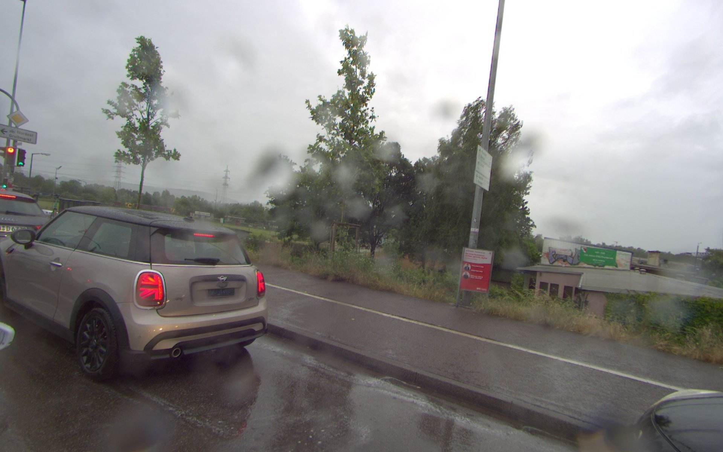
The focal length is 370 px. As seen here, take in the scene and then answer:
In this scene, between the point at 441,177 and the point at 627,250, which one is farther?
the point at 627,250

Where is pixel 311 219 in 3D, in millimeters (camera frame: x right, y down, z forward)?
(-5674, -1793, 41309)

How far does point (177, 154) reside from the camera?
16.9 meters

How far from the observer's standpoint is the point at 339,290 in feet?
27.4

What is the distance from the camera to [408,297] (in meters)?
8.45

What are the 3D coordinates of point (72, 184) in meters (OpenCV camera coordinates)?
(-15.52, -2.67, 19.84)

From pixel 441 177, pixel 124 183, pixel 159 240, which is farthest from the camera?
pixel 441 177

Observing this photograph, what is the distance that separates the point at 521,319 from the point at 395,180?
3306 centimetres

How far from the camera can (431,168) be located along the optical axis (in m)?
33.5

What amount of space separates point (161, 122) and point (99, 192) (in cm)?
604

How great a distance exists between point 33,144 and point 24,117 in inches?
51.2

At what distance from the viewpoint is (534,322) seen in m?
7.38

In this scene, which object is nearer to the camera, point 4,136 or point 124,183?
point 4,136

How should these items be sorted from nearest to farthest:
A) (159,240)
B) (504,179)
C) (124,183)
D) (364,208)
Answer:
(159,240), (124,183), (504,179), (364,208)

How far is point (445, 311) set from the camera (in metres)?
7.49

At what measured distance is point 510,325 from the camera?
22.7 feet

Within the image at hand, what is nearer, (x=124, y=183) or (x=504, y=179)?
(x=124, y=183)

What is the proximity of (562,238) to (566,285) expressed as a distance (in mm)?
30502

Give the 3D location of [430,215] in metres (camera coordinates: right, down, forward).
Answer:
(6.49, -1.92, 35.90)

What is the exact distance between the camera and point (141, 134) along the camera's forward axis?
16.6m

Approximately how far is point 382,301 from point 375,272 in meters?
1.95

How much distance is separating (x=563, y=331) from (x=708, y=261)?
92.5 m

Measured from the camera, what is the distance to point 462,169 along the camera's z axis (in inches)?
1330
